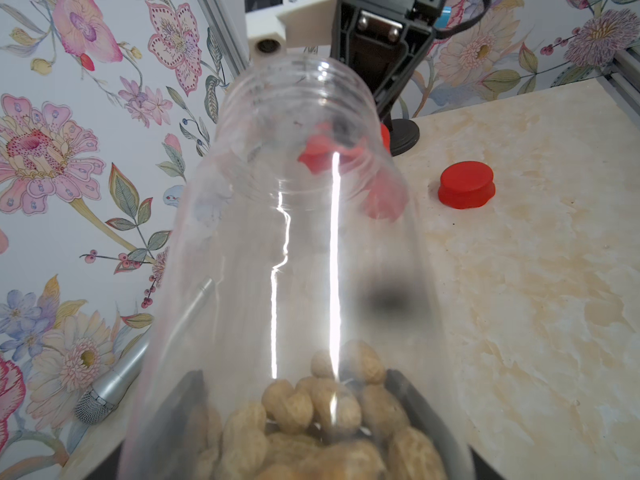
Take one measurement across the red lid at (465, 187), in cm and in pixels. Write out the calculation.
True span ≈ 6.9 cm
Opposite edges: (463, 162), (468, 207)
Span in pixels = √((468 - 463)² + (207 - 162)²) = 45 px
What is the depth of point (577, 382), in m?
0.231
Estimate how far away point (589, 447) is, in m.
0.205
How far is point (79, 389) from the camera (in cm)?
38.0
